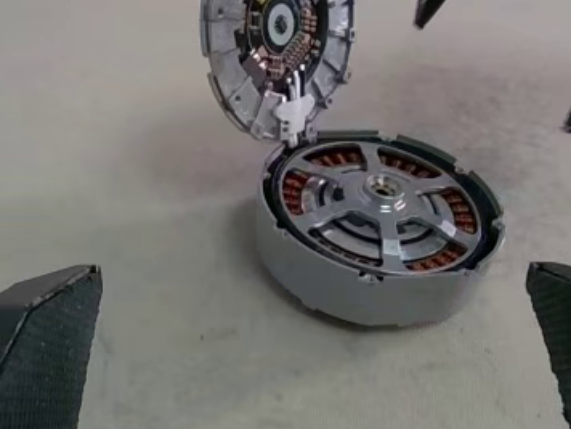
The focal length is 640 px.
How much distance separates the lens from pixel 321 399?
7.88 inches

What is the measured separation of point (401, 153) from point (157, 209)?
0.341 ft

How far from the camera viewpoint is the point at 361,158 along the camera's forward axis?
0.261 metres

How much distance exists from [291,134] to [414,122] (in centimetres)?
10.9

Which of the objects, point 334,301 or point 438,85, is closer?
point 334,301

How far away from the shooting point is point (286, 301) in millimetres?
227

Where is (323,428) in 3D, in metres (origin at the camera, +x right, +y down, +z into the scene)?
(0.012, 0.066, 0.192)

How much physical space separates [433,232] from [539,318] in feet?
0.427

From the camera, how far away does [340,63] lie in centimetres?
26.9

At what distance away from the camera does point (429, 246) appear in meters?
0.226

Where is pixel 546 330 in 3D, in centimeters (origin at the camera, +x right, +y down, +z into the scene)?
(4.2, 1.9, 10.2)

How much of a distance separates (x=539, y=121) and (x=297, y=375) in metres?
0.223

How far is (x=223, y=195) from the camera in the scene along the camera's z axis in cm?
27.0

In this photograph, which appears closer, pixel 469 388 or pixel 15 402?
pixel 15 402

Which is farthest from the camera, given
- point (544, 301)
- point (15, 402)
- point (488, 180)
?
point (488, 180)

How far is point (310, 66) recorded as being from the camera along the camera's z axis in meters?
0.259

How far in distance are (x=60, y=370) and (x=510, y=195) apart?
256 mm

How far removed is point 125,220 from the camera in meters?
0.248

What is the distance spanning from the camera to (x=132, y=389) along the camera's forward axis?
193mm

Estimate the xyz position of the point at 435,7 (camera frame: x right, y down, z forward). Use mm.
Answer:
(62, -85, 262)

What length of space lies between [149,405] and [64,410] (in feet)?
0.367

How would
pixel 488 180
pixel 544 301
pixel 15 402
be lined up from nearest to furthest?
pixel 15 402
pixel 544 301
pixel 488 180

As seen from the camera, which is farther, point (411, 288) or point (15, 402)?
point (411, 288)
